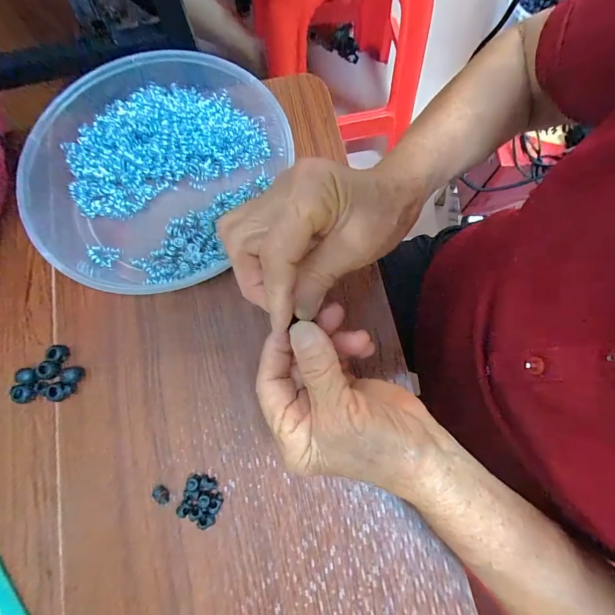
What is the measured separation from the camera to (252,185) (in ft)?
1.00

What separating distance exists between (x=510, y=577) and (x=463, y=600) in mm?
73

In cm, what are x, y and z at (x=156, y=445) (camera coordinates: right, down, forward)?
(-12.3, 11.2, 26.9)

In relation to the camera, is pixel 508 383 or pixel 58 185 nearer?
pixel 508 383

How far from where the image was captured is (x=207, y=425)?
0.27m

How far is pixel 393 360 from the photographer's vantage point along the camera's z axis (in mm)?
274

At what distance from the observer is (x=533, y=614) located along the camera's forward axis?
0.19m

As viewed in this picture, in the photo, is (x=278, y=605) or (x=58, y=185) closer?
(x=278, y=605)

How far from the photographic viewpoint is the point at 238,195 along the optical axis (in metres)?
0.30

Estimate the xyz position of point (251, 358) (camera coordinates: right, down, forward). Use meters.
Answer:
(-0.047, 0.043, 0.280)

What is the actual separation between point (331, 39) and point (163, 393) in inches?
47.12

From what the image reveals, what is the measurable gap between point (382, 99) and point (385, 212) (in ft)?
3.71

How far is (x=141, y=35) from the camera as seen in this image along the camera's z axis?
16.02 inches

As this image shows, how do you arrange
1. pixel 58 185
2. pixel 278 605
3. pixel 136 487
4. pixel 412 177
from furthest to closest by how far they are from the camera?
1. pixel 58 185
2. pixel 136 487
3. pixel 278 605
4. pixel 412 177

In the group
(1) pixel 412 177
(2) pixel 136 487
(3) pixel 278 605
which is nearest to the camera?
(1) pixel 412 177

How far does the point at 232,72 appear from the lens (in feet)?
0.98

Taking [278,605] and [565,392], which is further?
[278,605]

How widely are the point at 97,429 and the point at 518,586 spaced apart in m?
0.31

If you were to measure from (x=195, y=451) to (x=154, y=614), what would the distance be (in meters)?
0.11

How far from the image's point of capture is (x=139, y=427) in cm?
27.5

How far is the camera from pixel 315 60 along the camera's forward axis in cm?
103.4

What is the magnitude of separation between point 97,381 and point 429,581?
301 millimetres

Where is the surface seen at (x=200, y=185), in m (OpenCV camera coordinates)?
(-0.101, -0.115, 0.311)
